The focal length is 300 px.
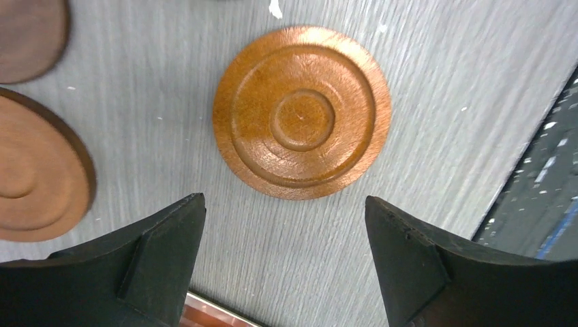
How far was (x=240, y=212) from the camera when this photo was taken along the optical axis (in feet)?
0.72

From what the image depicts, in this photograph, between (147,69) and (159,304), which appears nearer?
(159,304)

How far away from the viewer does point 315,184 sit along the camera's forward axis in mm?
201

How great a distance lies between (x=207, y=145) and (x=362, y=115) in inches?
4.03

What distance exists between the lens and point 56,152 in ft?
0.60

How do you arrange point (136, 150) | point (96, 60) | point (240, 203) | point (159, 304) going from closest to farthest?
point (159, 304) < point (96, 60) < point (136, 150) < point (240, 203)

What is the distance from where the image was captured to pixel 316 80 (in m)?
0.17

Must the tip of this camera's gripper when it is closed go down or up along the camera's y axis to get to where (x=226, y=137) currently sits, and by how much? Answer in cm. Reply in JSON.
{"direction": "up", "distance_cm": 3.5}

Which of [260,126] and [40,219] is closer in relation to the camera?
[260,126]

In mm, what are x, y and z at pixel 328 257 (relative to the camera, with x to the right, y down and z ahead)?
(33, 77, 244)

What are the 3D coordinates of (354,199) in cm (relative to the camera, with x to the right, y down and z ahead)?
(4.9, 2.6, 22.1)

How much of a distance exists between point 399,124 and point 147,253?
168 millimetres

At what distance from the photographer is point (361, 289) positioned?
262 millimetres

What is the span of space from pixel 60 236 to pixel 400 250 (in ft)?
0.81

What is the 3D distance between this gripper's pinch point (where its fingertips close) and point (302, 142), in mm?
53

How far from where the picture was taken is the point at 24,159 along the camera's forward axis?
0.612 feet

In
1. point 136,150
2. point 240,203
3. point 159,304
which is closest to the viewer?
point 159,304

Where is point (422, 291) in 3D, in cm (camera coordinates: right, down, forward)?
(3.9, 3.7, 8.6)

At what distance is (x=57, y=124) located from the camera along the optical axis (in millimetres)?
180

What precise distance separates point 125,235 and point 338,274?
0.20 m

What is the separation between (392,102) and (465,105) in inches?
1.96

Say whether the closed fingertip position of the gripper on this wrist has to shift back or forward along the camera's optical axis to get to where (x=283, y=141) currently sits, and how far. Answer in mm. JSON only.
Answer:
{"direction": "forward", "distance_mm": 39}

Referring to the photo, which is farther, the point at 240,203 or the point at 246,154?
the point at 240,203

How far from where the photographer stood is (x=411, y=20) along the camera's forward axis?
0.17m

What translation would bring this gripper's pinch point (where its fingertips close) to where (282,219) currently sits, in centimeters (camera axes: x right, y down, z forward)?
(-0.2, 2.4, 7.6)

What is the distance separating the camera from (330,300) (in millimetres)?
267

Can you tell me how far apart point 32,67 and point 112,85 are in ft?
0.13
